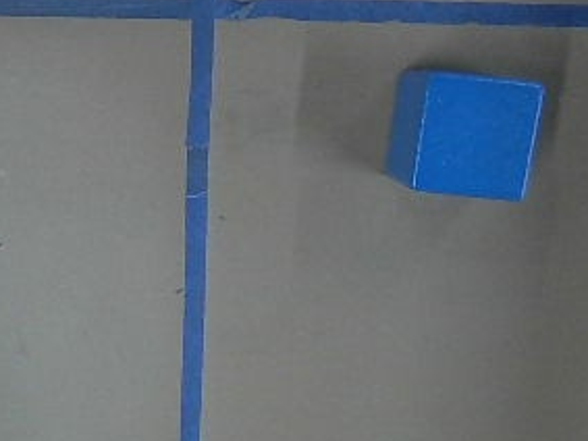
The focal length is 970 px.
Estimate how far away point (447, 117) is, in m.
0.400
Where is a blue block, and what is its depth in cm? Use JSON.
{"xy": [464, 127], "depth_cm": 40.1}
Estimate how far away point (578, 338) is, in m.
0.476
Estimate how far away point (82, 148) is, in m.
0.449
